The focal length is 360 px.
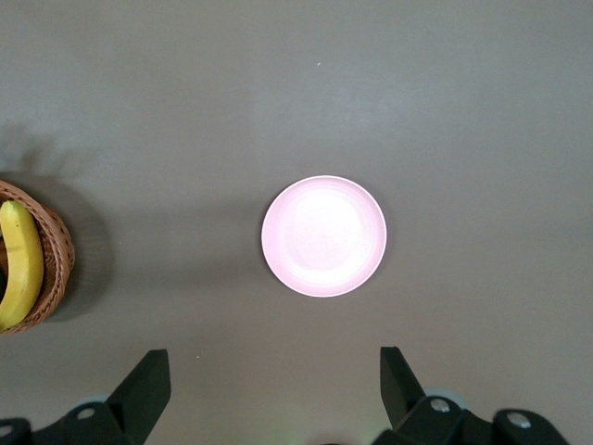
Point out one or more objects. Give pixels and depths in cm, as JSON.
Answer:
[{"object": "pale pink plate", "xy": [323, 235], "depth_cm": 58.3}]

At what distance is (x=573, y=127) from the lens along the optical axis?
22.08 inches

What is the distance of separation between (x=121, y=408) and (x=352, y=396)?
2.012 ft

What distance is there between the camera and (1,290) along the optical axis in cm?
56.7

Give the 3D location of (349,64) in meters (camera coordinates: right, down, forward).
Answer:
(0.077, -0.242, 0.542)

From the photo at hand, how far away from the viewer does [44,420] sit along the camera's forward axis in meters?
0.655

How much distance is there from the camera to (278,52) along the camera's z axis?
0.538 meters

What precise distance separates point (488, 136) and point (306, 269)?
0.359 metres

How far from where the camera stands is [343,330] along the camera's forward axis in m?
0.624

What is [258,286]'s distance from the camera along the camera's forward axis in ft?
1.996

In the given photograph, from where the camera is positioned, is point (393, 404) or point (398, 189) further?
point (398, 189)

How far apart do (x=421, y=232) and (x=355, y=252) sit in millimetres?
115

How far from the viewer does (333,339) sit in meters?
0.627

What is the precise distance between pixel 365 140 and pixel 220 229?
27.4 cm

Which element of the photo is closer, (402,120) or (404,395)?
(404,395)

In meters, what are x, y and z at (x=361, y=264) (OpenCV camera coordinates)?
(0.103, 0.066, 0.586)

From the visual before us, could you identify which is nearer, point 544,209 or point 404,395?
point 404,395

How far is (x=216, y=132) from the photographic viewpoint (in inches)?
22.05
